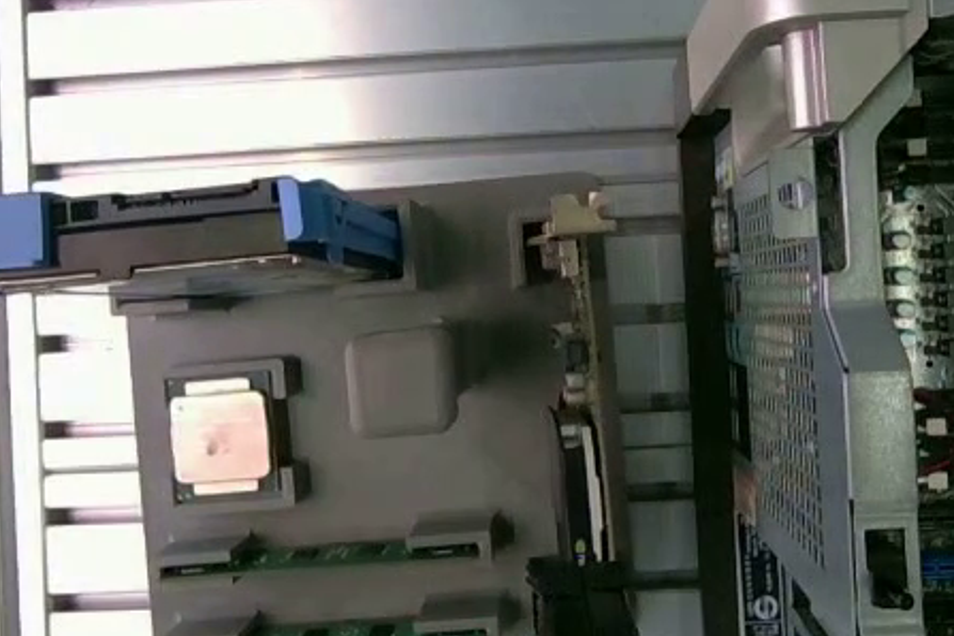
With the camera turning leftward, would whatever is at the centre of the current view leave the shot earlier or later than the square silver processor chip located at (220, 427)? earlier
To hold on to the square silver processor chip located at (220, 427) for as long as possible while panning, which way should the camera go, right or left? left
